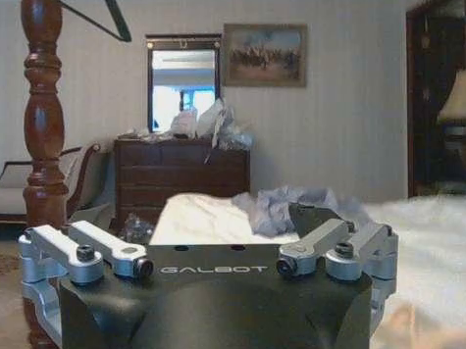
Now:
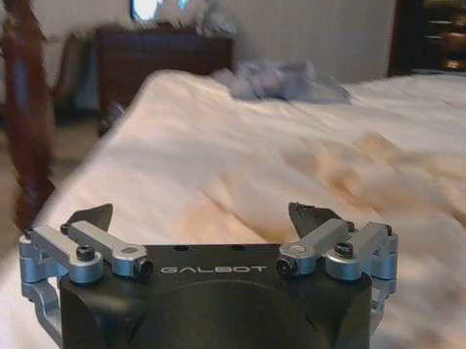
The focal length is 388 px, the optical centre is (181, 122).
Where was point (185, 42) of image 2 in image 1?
[201, 153]
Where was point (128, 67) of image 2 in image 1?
[145, 178]
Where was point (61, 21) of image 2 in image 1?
[82, 129]
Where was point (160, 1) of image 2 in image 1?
[177, 114]
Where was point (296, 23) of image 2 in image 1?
[311, 133]
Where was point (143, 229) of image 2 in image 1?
out of view
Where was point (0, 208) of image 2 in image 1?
[6, 339]
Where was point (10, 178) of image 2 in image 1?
[19, 302]
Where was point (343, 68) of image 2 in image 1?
[363, 177]
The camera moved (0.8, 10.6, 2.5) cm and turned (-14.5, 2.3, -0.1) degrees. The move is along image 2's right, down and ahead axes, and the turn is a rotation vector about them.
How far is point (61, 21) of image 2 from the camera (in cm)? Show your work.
Match in image 1: (82, 129)
Lens distortion: small
Corrected for the turn = (82, 129) rotated by (14.5, -2.3, 0.1) degrees = (62, 28)
Parallax in y = 28 - 21 = 7 px, too small to triangulate
Estimated depth: about 368.6 cm
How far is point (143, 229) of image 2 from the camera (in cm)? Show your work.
Match in image 1: out of view, so can't triangulate
Estimated depth: about 42.6 cm
